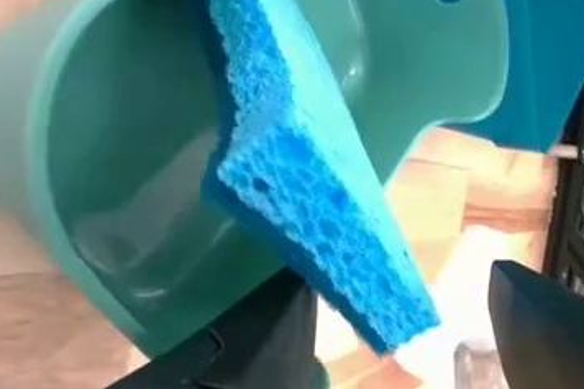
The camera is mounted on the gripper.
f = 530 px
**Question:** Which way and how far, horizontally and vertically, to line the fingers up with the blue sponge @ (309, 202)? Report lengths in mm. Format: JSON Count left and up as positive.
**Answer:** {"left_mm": 18, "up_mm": 26}

